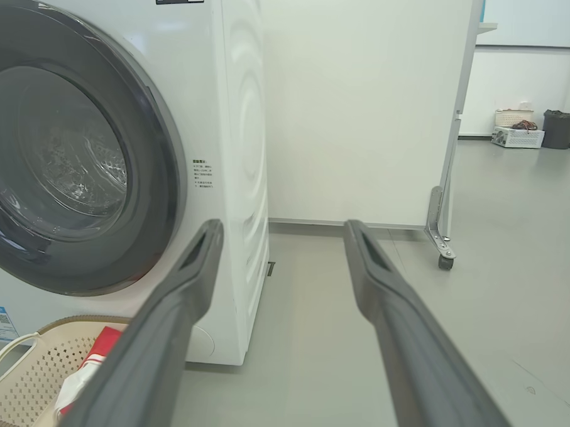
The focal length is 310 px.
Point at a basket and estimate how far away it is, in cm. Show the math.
Location: (507, 117)
Opposite edges: (495, 118), (532, 119)
Apparent size = sqrt((532 - 495)^2 + (119 - 118)^2) = 37 px
Actual size ≈ 36.2 cm
Depth = focal length * actual size / apparent size = 310 * 36.2 / 37 = 303.3 cm
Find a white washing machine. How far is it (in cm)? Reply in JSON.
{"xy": [74, 82], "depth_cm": 42.0}
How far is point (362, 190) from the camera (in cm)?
115.5
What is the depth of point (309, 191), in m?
1.189
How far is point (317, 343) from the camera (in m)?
0.773
